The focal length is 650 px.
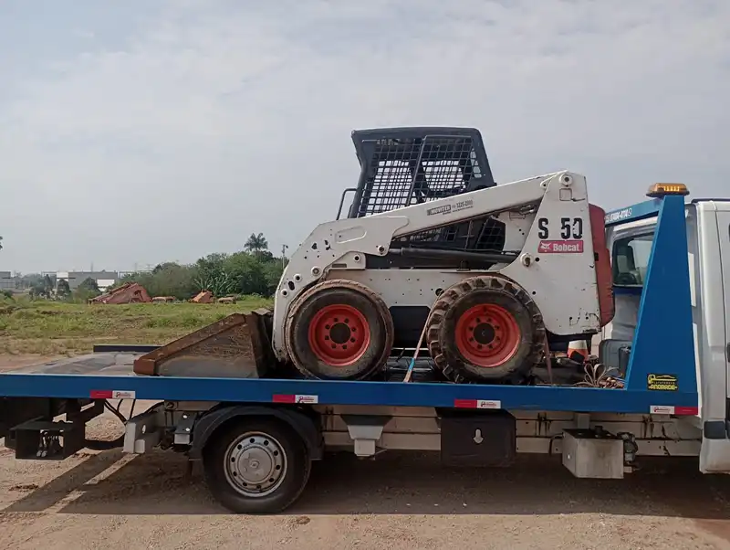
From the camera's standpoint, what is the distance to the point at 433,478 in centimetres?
628

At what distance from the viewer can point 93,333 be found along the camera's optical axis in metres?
25.1

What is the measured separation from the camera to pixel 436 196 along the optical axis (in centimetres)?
622

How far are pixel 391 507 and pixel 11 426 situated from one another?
133 inches

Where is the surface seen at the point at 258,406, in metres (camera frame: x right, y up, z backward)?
(-0.89, -1.09, -5.39)

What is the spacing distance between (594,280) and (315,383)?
8.11ft

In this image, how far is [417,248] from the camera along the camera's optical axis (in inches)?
229

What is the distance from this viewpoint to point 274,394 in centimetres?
527

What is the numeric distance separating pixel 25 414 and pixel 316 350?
2.63 meters

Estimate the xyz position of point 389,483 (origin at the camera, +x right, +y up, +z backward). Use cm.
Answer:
(23, -198, -614)

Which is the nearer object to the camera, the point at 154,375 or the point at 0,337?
the point at 154,375

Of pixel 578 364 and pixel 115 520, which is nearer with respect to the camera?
pixel 115 520

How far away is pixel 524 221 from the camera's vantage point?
5.70 meters

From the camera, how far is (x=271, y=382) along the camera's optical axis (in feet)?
17.3

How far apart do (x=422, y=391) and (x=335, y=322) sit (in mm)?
946

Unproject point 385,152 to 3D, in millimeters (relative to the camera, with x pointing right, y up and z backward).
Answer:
(199, 1188, -6258)

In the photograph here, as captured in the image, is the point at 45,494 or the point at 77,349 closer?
the point at 45,494

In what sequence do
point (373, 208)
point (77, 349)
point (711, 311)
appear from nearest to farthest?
point (711, 311) → point (373, 208) → point (77, 349)

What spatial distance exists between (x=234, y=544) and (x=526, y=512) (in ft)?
7.91

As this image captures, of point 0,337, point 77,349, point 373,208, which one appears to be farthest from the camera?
point 0,337

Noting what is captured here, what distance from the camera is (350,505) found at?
219 inches

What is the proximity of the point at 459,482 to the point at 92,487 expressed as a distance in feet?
11.3

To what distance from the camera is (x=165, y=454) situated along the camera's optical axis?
7.10 m
